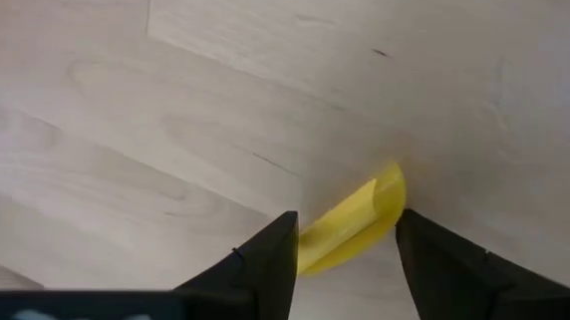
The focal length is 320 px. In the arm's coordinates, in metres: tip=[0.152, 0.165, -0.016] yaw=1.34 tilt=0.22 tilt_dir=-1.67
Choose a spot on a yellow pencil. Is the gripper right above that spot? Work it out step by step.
Yellow pencil: pixel (352, 218)
Where the gripper would land: (347, 222)
Offset right in the image ≈ 0.003 m
Offset up in the image ≈ 0.007 m
Image right, in the arm's axes = (cos(yaw), sin(yaw)) = (cos(1.34), sin(1.34)) = (0.229, 0.973)
Image up, in the arm's axes = (-sin(yaw), cos(yaw)) = (-0.973, 0.229)
Move = offset right × image right + offset up × image up = 0.003 × (0.229, 0.973) + 0.007 × (-0.973, 0.229) = (-0.006, 0.005) m
Goal = tip + move = (0.152, 0.165) + (-0.006, 0.005) = (0.146, 0.170) m
Distance to move = √((-0.006)² + 0.005²) = 0.008 m
Lined up (within 0.02 m)? 0.008 < 0.02, so yes
